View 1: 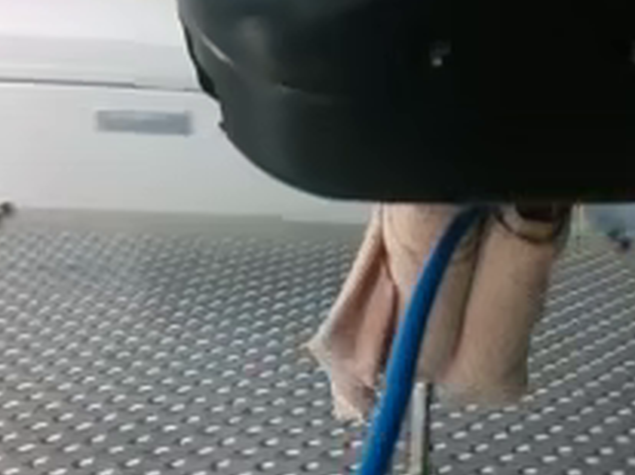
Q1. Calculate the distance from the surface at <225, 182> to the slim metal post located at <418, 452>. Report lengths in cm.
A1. I'd say 84.2 cm.

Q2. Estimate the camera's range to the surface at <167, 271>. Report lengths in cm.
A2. Somewhere near 66.0 cm.

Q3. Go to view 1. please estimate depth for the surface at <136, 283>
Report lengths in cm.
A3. I'd say 63.7 cm.

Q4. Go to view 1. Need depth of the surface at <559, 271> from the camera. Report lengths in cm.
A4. Approximately 67.4 cm.

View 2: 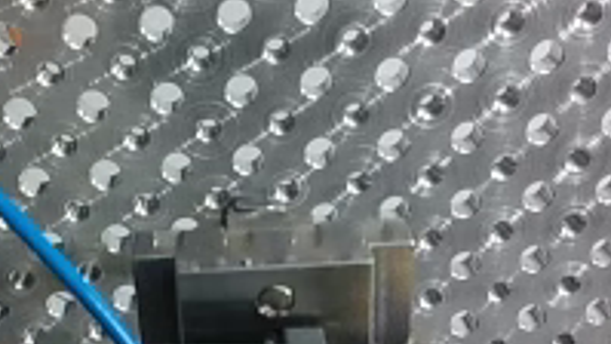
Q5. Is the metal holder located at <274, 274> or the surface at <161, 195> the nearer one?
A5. Closer: the metal holder located at <274, 274>

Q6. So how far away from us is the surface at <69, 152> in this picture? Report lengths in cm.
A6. It's roughly 24.7 cm from the lens.

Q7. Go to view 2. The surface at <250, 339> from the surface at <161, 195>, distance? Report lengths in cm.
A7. Straight line: 13.5 cm.

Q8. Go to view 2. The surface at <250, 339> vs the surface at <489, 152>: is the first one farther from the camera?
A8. no

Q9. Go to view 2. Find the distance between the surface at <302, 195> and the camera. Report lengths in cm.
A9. 25.8 cm or so.

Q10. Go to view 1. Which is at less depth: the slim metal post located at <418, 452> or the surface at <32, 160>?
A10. The closer one is the slim metal post located at <418, 452>.

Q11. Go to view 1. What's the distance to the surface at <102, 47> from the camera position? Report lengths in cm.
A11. It's roughly 137.7 cm from the lens.

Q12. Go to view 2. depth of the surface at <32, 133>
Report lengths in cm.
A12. Close to 24.3 cm.

